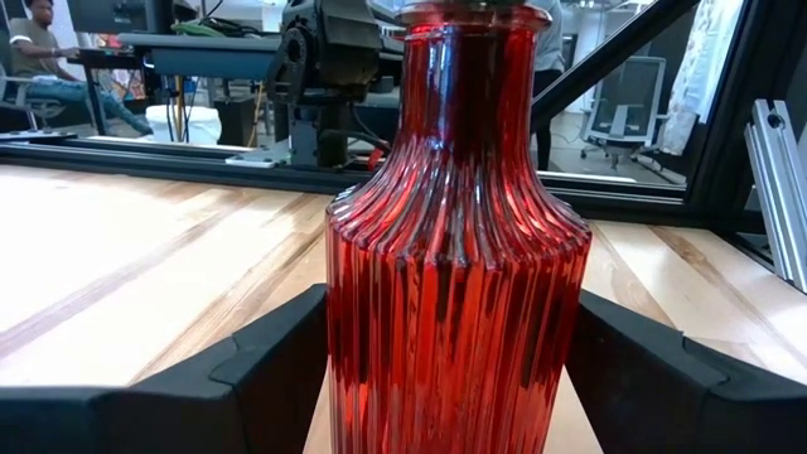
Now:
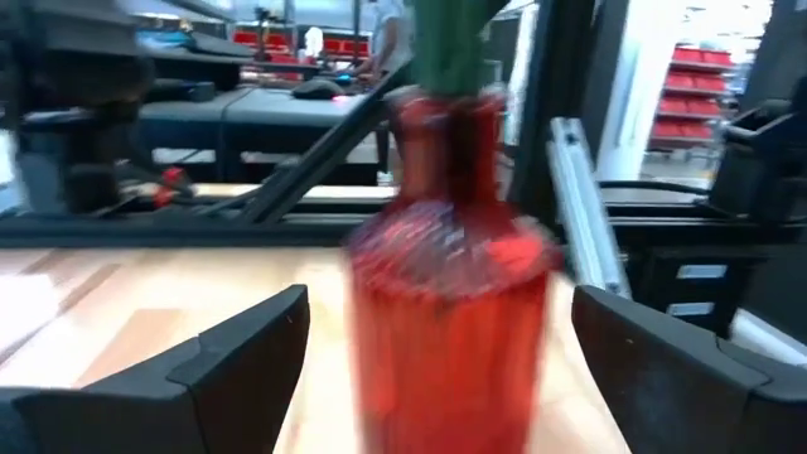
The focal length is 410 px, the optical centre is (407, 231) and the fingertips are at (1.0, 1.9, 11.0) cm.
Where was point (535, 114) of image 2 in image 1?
[732, 98]
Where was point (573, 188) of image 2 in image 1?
[774, 172]
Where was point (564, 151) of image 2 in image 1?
[764, 134]
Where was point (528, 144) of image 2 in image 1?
[722, 128]
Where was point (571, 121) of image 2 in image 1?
[775, 103]
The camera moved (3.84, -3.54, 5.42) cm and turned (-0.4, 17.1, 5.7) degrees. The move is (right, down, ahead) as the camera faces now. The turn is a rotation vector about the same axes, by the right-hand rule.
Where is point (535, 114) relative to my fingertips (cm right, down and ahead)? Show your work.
In image 1: (732, 98)
Lens distortion: small, but there's too little parallax to triangulate reliably
Estimated depth: about 31.6 cm
Right of the camera = (x - centre x) * depth / focal length = (535 - 407) * 31.6 / 410 = 9.9 cm
Down from the camera = (y - centre y) * depth / focal length = (114 - 231) * 31.6 / 410 = -9.0 cm
From the fingertips = (right, down, depth) - fingertips = (9.9, -9.0, 31.6) - (1.0, 1.9, 11.0) = (8.9, -10.9, 20.6) cm
Between the fingers? no
